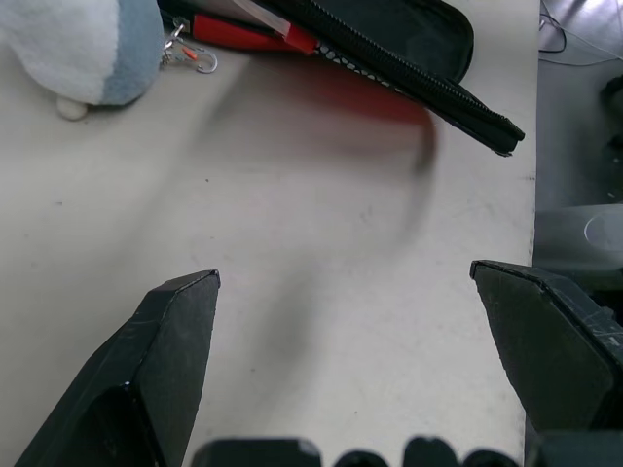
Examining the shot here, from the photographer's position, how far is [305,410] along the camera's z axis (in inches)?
5.66

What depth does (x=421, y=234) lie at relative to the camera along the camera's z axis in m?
0.190

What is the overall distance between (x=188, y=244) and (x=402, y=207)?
4.14 inches

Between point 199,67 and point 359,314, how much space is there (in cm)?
16.4

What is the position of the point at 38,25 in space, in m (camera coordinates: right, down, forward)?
(-0.114, -0.087, 0.157)

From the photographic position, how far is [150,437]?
0.205ft

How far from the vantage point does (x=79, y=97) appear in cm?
18.4

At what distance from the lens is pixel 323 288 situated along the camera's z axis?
170mm

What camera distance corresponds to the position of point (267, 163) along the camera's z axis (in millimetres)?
197

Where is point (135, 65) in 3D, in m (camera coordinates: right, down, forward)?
(-0.089, -0.085, 0.190)

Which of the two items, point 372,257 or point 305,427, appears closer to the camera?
point 305,427

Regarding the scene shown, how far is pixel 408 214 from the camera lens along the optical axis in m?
0.195

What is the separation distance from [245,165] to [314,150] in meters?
0.038

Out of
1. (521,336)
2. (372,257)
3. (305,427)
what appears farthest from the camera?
(372,257)

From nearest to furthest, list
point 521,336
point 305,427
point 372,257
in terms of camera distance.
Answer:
point 521,336
point 305,427
point 372,257

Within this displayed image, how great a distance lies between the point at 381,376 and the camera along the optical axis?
0.507 ft

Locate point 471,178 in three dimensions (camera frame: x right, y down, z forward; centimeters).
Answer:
(8.7, -3.2, 21.2)

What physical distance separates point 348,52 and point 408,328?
114mm

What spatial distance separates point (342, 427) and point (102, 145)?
0.166 m

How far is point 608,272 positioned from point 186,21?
15.99 inches

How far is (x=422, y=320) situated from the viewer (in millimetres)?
169

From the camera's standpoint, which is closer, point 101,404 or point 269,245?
point 101,404

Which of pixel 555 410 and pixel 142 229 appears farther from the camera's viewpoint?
pixel 142 229
